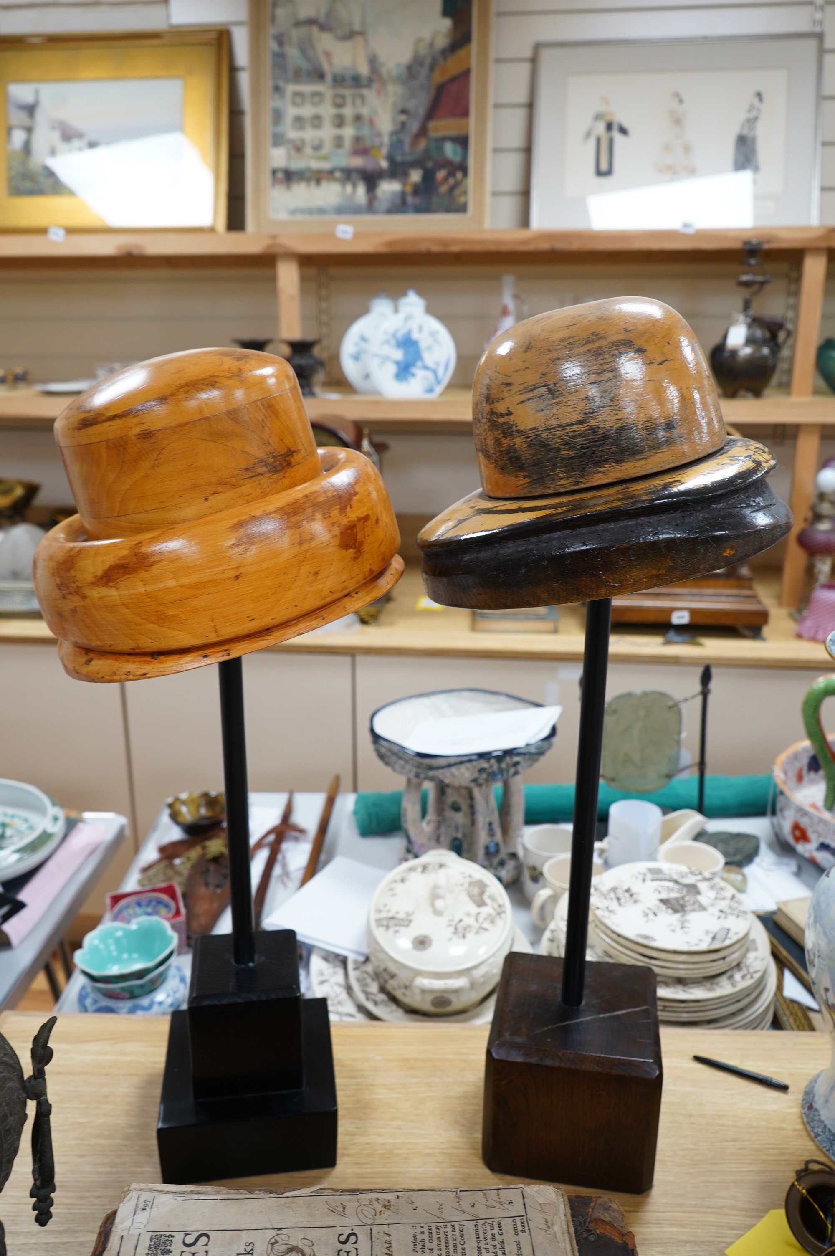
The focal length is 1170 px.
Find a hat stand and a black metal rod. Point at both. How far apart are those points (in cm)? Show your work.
Hat stand: at (578, 1035), depth ≈ 101.9 cm
Black metal rod: at (585, 798), depth ≈ 100.8 cm
Gap in the image plane ≈ 20.9 cm
Depth gap = 101.9 − 100.8 = 1.1 cm
Total distance = √(gap in the image plane² + depth gap²) = √(20.9² + 1.1²) = 20.9 cm
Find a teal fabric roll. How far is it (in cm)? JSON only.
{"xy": [561, 803], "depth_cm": 173.9}
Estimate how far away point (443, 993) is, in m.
1.24
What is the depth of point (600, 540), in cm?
80.2
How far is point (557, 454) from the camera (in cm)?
83.7
